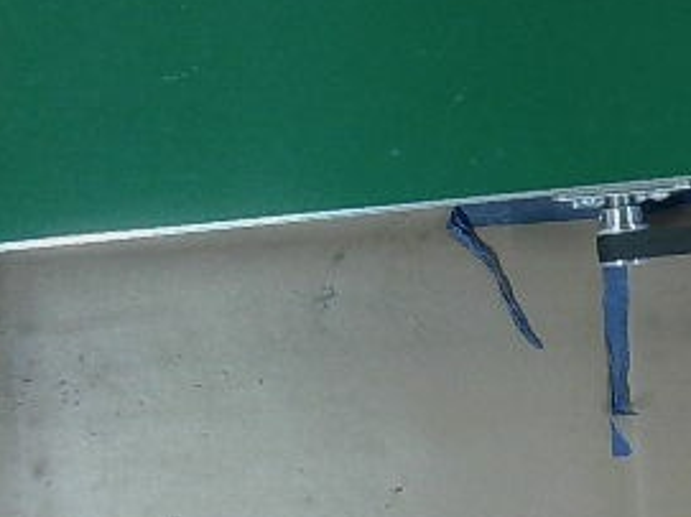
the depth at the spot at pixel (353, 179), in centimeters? It's 41.5 cm away.
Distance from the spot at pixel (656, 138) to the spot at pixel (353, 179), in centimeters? They're about 10.4 cm apart.
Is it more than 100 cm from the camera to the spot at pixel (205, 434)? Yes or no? No.
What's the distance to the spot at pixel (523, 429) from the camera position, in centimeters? The spot at pixel (523, 429) sits about 47.5 cm away.
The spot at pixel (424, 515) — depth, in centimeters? It's roughly 48.3 cm from the lens.
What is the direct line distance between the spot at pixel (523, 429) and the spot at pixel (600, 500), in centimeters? ~4.3 cm
